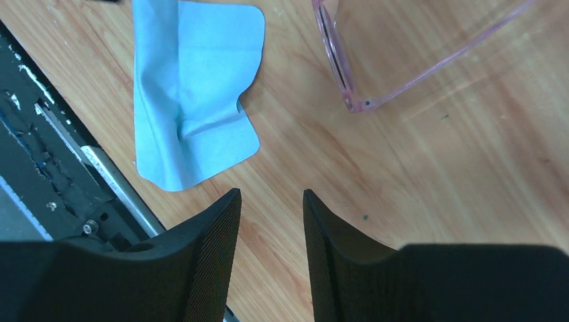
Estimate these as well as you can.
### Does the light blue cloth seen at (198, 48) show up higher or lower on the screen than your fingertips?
higher

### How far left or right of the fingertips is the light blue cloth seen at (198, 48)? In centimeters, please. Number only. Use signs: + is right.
-5.4

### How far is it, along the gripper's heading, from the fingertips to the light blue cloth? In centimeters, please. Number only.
10.9

